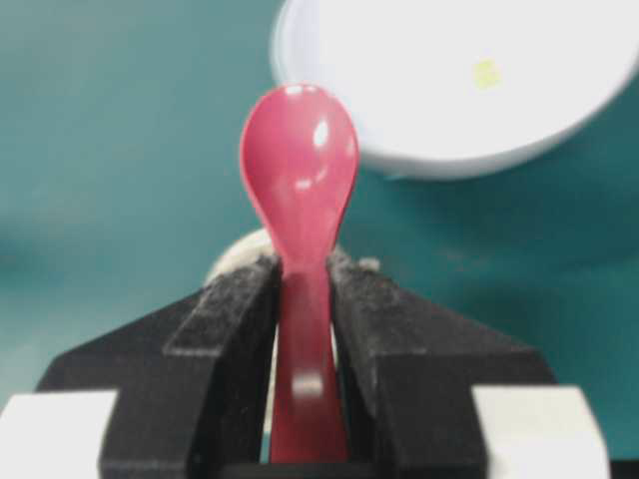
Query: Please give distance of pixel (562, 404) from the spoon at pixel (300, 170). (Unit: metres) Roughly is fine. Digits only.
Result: 0.14
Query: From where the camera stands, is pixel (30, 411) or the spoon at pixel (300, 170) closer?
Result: pixel (30, 411)
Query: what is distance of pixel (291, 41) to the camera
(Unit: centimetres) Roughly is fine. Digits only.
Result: 29
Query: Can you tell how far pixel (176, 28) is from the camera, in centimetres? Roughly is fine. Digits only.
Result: 41
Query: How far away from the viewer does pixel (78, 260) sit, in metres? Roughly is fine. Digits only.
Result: 0.33
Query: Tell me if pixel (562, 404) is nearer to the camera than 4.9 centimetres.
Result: no
